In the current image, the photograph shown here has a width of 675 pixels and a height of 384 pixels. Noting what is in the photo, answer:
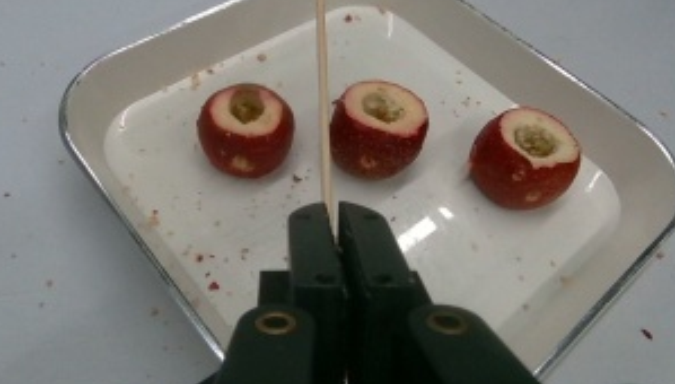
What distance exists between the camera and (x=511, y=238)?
0.16 metres

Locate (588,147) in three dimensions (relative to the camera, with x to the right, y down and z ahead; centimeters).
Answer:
(8.6, -1.5, 18.1)

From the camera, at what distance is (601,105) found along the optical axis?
0.575ft

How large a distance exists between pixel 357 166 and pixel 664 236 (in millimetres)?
87

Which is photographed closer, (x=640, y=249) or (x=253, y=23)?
(x=640, y=249)

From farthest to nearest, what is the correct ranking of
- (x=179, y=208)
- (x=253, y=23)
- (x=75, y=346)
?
1. (x=253, y=23)
2. (x=179, y=208)
3. (x=75, y=346)

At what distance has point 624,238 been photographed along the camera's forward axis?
6.32 inches

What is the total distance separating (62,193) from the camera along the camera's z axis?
14.3 cm

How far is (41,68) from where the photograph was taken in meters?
0.17

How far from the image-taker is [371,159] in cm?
14.8

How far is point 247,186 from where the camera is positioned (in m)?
0.15

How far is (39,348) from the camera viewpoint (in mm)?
116

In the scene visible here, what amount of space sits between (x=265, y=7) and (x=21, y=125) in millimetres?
96

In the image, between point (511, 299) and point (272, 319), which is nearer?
point (272, 319)

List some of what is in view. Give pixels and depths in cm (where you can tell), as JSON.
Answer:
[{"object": "tray", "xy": [143, 91], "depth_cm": 16.4}, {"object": "thin skewer", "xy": [323, 91]}]

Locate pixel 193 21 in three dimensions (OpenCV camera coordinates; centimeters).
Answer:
(-5.0, -5.9, 16.8)

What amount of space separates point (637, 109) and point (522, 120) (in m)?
0.08

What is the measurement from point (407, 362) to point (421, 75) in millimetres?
142
